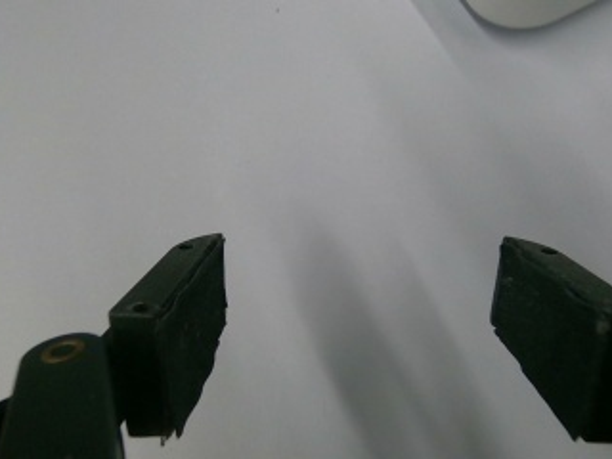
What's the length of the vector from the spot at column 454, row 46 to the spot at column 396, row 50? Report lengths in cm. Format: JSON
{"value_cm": 2.2}
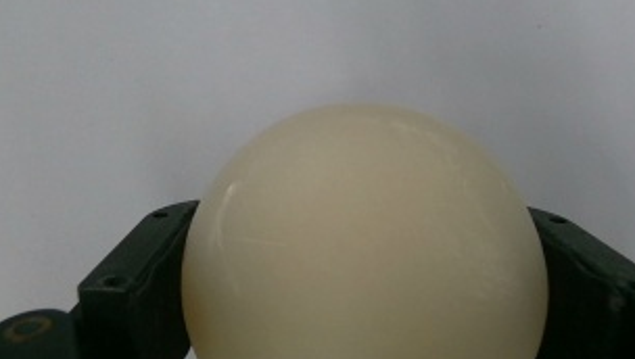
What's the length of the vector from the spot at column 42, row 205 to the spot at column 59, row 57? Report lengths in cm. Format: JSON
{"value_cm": 3.8}
